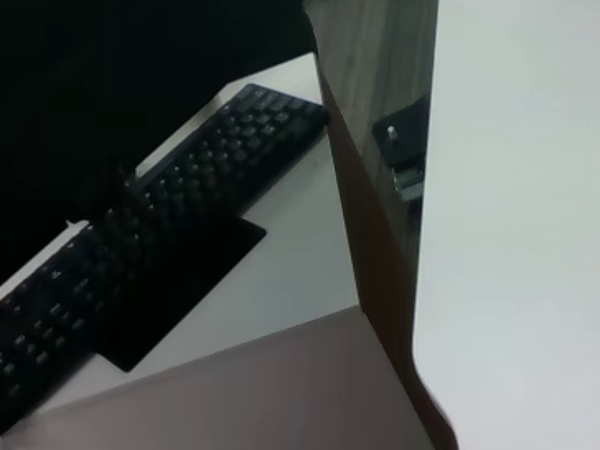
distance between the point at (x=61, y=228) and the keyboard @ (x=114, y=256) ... 3.0 in
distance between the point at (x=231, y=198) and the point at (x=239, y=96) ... 5.3 in
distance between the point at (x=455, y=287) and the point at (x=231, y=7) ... 17.2 in
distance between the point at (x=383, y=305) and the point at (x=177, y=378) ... 7.5 in
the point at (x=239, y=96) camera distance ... 37.8 in
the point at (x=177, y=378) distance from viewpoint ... 31.9 in
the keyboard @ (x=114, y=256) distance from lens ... 34.1 in
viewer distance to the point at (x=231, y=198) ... 34.3 in
